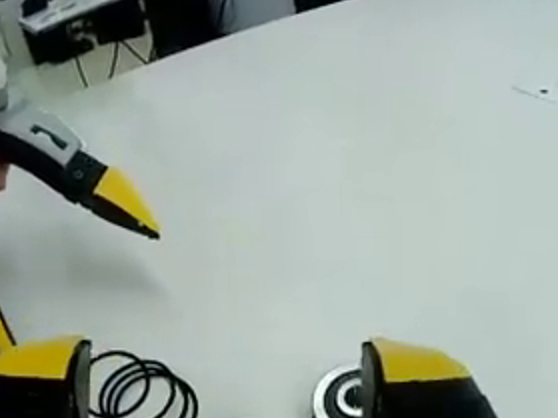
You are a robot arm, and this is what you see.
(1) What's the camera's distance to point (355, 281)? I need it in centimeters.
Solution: 25.5 cm.
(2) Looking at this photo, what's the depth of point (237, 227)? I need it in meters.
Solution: 0.304 m.
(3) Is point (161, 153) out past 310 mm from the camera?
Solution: Yes.
